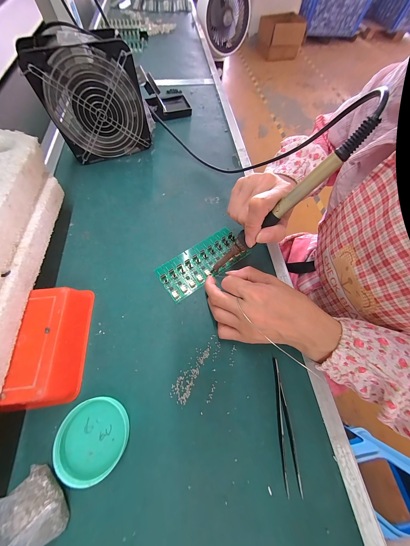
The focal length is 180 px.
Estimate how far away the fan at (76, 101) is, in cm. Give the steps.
Opposite edges: (58, 21), (91, 163)
Physical size ≈ 25.5 cm
Apparent size = √((91 − 58)² + (163 − 21)²) = 146 px
Depth = focal length × physical size / apparent size = 180 × 25.5 / 146 = 31.4 cm
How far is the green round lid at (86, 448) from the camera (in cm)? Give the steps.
Opposite edges: (92, 398), (91, 487)
Physical size ≈ 9.0 cm
Apparent size = √((92 − 91)² + (487 − 398)²) = 89 px
Depth = focal length × physical size / apparent size = 180 × 9.0 / 89 = 18.2 cm
